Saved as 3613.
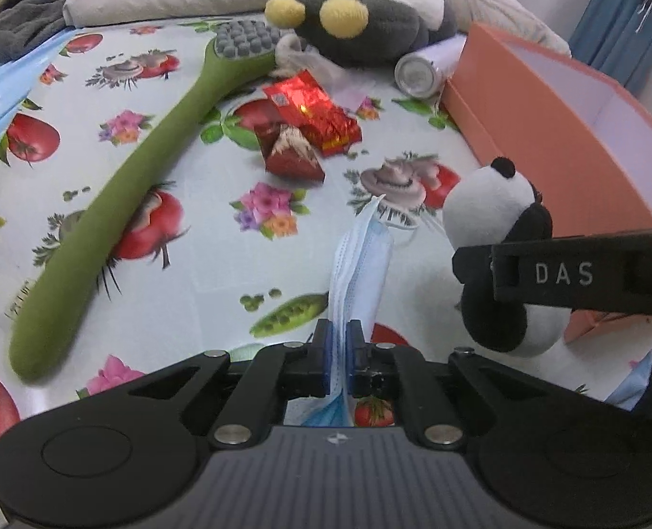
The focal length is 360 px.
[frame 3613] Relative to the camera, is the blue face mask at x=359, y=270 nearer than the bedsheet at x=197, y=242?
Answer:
Yes
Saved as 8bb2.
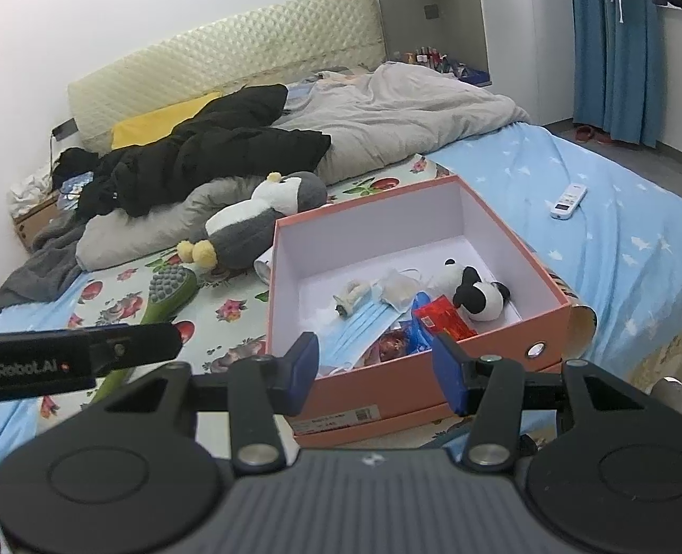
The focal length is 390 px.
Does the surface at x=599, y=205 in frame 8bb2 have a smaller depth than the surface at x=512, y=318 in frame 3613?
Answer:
No
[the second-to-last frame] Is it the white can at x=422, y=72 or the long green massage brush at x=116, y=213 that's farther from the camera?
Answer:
white can
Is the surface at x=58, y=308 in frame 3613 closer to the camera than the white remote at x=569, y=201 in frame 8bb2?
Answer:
Yes
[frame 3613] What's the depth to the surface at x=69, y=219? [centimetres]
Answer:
22.6
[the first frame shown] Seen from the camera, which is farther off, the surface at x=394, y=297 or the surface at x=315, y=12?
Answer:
surface at x=315, y=12
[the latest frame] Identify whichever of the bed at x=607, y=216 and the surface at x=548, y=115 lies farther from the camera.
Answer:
surface at x=548, y=115
